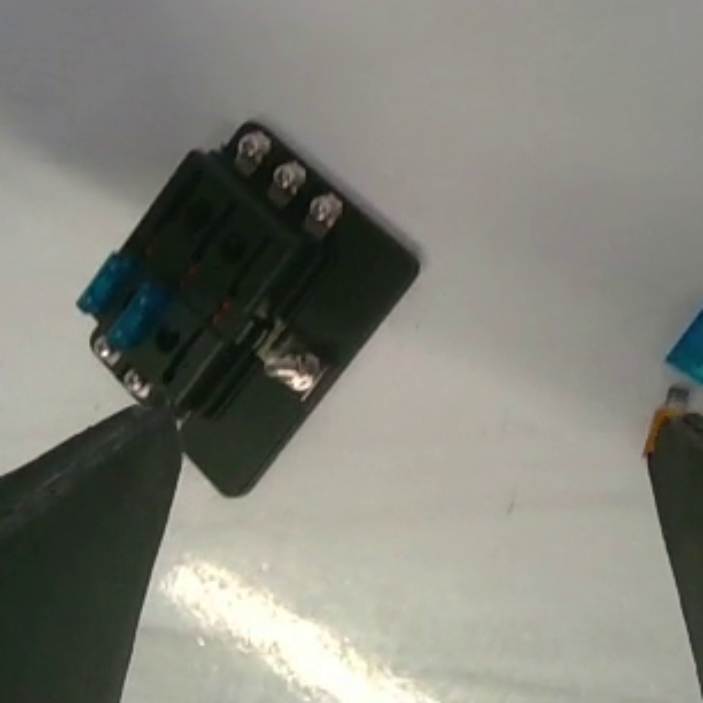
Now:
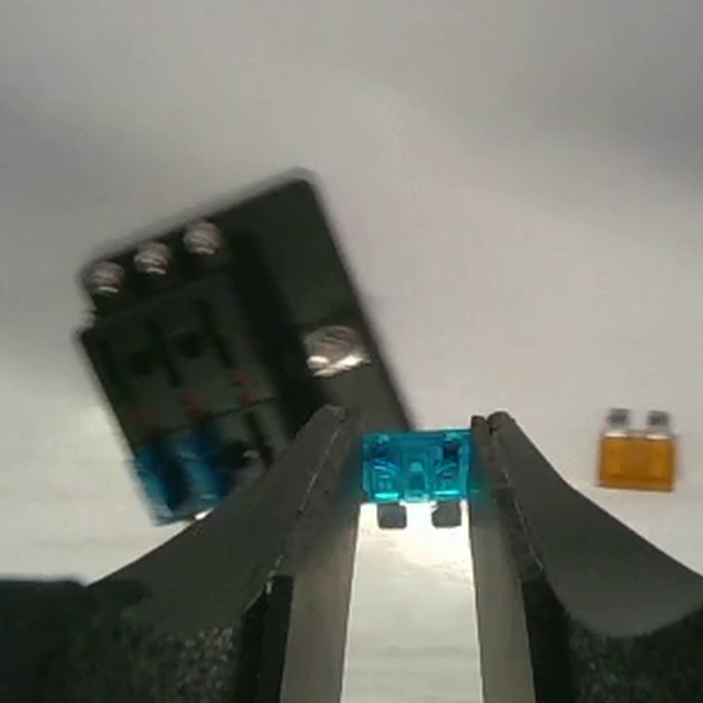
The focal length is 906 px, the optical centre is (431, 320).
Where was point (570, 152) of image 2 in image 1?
[618, 138]
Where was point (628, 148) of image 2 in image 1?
[673, 133]
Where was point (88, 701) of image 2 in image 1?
on the gripper
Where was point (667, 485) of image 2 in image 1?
out of view
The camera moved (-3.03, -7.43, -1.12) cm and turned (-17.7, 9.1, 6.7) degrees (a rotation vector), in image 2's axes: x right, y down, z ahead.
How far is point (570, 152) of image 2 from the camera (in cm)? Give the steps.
In image 1: (618, 138)
Lens distortion: small
With the camera's turn undone = (618, 138) rotated by (17.7, -9.1, -6.7) degrees = (442, -191)
Disparity in y = -191 - 152 = -343 px
Pixels from centre = -191 - 320 = -511 px
Depth = (focal length * move down - pixels from centre * move ahead) / disparity = (906 * (-7.43) - (-511) * (-1.12)) / (-343) = (-6731.58 - 572.32) / (-343) = -7303.9 / (-343) = 21.3 cm
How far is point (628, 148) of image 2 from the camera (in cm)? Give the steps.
In image 1: (673, 133)
Lens distortion: small
With the camera's turn undone = (673, 133) rotated by (17.7, -9.1, -6.7) degrees = (501, -201)
Disparity in y = -201 - 148 = -349 px
Pixels from centre = -201 - 320 = -521 px
Depth = (focal length * move down - pixels from centre * move ahead) / disparity = (906 * (-7.43) - (-521) * (-1.12)) / (-349) = (-6731.58 - 583.52) / (-349) = -7315.1 / (-349) = 21.0 cm
